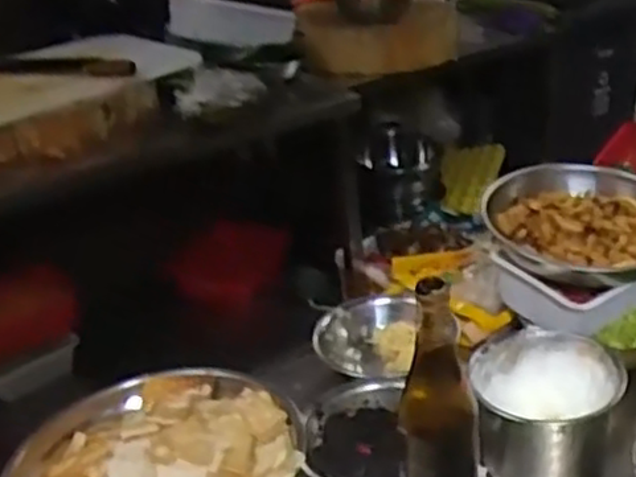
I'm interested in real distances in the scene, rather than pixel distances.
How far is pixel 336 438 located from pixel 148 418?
0.194m

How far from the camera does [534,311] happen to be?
94.6 centimetres

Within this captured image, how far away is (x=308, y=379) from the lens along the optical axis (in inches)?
40.21

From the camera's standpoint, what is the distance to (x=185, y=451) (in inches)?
31.47

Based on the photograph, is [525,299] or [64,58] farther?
[64,58]

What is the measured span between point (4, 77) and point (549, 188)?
99.4cm

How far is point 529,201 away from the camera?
1027 millimetres

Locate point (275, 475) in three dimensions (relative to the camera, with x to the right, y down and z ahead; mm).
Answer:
(-35, 209, 757)

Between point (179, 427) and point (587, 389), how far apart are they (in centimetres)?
40.6

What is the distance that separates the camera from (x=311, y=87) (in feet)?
6.326

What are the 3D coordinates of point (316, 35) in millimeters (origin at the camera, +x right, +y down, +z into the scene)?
(9, -430, 1901)

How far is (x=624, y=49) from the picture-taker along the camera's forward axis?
237.4cm

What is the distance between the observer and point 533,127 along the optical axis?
2397 mm

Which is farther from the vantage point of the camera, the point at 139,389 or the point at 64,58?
the point at 64,58

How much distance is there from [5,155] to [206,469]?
89.2 centimetres

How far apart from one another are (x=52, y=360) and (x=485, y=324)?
1363 mm

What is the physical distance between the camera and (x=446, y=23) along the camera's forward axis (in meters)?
2.046

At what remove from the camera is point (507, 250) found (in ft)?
3.138

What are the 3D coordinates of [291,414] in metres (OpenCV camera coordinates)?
(-0.023, 0.176, 0.855)

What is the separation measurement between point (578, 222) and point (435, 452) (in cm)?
40.2
